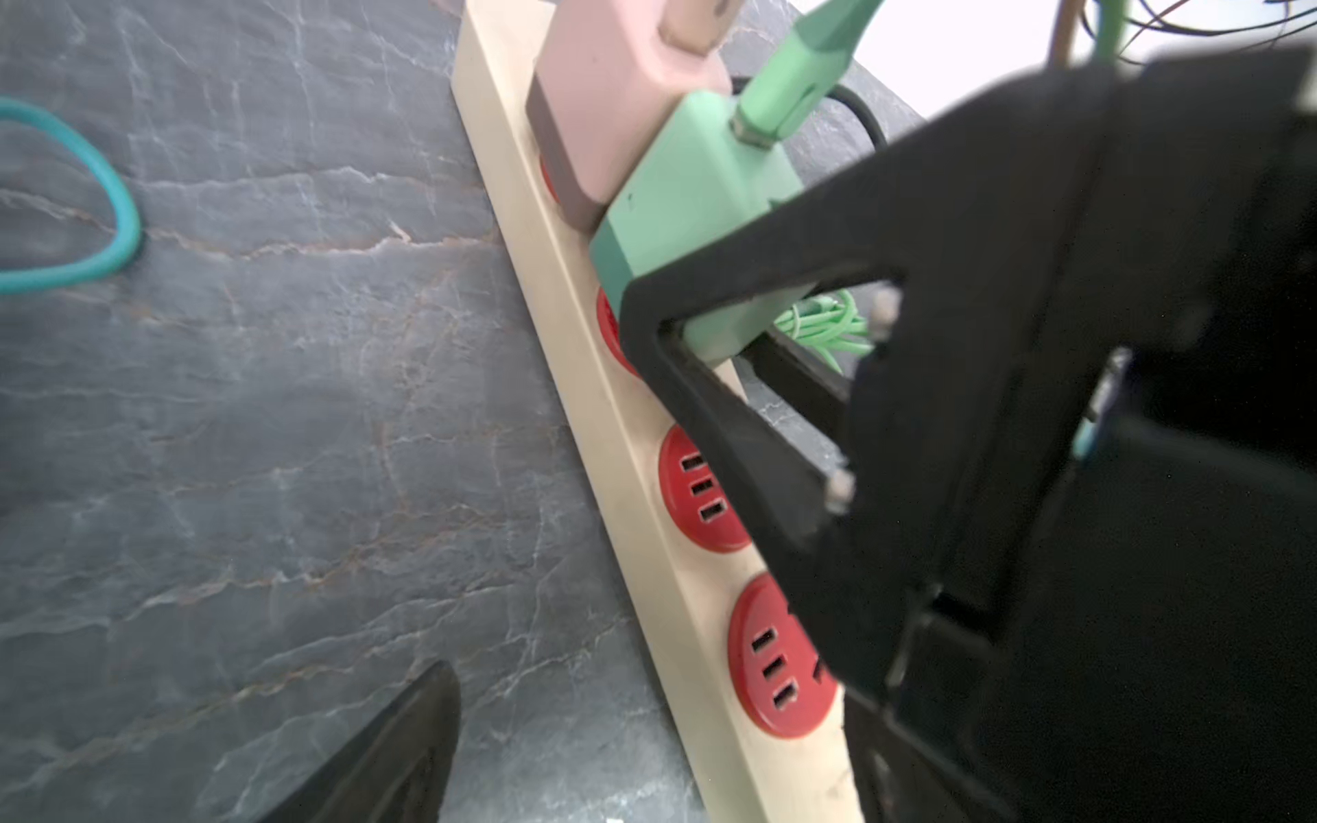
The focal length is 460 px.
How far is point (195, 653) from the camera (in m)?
0.093
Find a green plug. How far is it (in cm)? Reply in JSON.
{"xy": [784, 92], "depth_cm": 8.2}
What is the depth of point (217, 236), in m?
0.113
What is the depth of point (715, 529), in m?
0.125
